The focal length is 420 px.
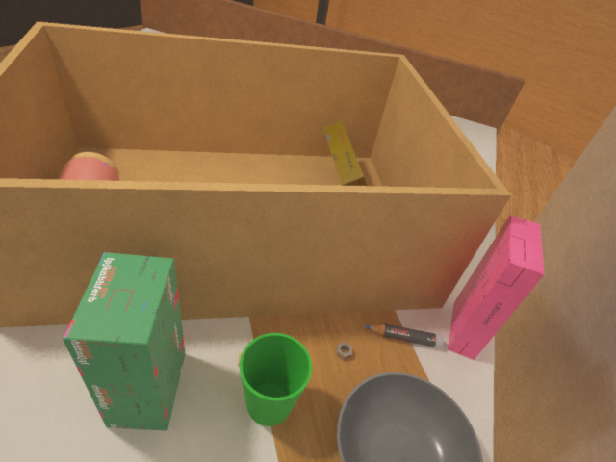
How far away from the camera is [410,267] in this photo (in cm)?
54.3

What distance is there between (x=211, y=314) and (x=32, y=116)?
1.250ft

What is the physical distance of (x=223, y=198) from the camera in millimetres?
417

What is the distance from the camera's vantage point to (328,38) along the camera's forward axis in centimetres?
108.6

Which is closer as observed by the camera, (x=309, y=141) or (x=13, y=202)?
(x=13, y=202)

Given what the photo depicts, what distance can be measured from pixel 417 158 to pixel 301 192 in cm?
32.3

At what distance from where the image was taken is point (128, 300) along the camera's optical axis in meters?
0.353

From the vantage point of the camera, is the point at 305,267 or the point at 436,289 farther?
the point at 436,289

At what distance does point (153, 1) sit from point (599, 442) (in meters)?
1.436

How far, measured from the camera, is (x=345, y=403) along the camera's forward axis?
0.454 m

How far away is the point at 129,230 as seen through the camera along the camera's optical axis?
1.405 ft

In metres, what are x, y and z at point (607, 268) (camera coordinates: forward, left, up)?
(0.790, -0.570, -0.071)

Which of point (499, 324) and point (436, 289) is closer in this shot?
point (499, 324)

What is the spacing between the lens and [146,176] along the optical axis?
0.744m

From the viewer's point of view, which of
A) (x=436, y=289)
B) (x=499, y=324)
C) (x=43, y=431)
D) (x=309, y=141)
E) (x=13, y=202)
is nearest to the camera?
(x=13, y=202)

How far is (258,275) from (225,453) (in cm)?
19.6

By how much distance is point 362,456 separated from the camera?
45.3 cm

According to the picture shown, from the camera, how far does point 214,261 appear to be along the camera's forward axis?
18.88 inches

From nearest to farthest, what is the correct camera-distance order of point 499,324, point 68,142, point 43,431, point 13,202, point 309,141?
point 13,202 < point 43,431 < point 499,324 < point 68,142 < point 309,141

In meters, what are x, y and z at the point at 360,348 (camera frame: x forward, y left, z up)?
(0.555, -0.070, -0.158)

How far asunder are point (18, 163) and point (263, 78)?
1.309ft

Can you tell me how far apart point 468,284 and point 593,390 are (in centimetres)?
34.7

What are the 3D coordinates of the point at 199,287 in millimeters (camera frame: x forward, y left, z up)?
(508, 133, -69)
